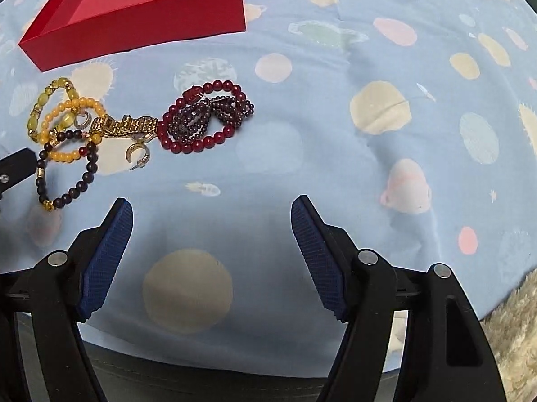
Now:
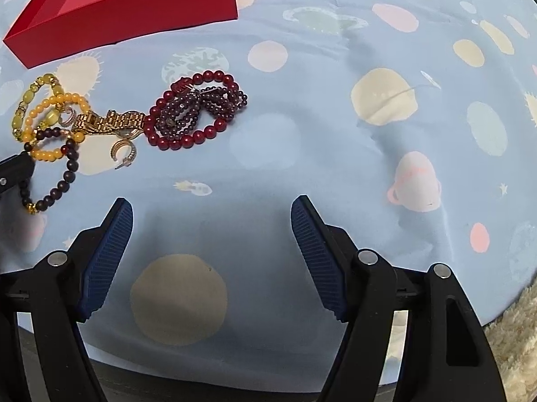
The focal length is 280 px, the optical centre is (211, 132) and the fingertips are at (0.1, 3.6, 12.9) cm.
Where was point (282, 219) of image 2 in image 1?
[283, 219]
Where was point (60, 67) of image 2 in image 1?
[74, 72]
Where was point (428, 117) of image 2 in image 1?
[422, 127]
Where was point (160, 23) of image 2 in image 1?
[171, 33]
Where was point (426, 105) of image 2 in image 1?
[420, 116]
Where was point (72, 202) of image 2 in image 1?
[89, 201]
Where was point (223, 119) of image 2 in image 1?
[231, 126]
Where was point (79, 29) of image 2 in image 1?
[92, 35]
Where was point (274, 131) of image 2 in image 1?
[278, 138]
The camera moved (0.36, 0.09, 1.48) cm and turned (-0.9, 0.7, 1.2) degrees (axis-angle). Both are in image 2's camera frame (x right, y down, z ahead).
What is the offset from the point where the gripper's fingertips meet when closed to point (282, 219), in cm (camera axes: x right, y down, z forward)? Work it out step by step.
Same point in image 1: (283, 219)
Lens distortion: small
Corrected for the turn = (283, 219) rotated by (0.9, -0.7, -1.2) degrees = (281, 212)
Shift in y = 212 - 219 = -7 px, too small to triangulate
Depth by eye ≈ 13.7 cm
Right of the camera ≈ 3.6 cm
Down from the camera ≈ 4.5 cm
From the fingertips = (right, down, depth) - fingertips = (3.6, 4.5, 13.7) - (0.1, 3.6, 12.9) = (3.5, 0.9, 0.8) cm
Between the fingers? maybe
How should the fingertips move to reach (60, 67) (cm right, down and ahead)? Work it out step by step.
Same point in image 1: (74, 72)
Lens distortion: too large to triangulate
Depth by eye ≈ 24.7 cm
Right of the camera ≈ -15.3 cm
Down from the camera ≈ -6.6 cm
From the fingertips = (right, down, depth) - fingertips = (-15.3, -6.6, 24.7) - (0.1, 3.6, 12.9) = (-15.4, -10.2, 11.8) cm
Between the fingers? no
